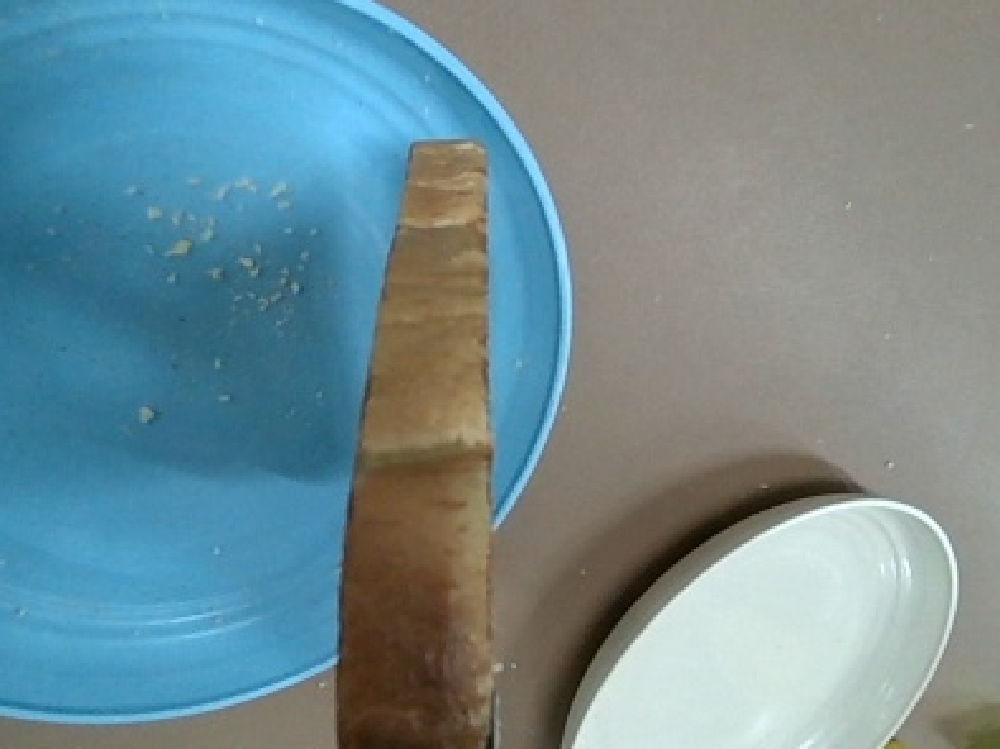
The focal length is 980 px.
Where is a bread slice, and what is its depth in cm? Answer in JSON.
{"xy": [416, 621], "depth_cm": 11.1}
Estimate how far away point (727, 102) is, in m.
0.298
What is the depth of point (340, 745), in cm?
11.3
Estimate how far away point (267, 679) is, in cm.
29.2
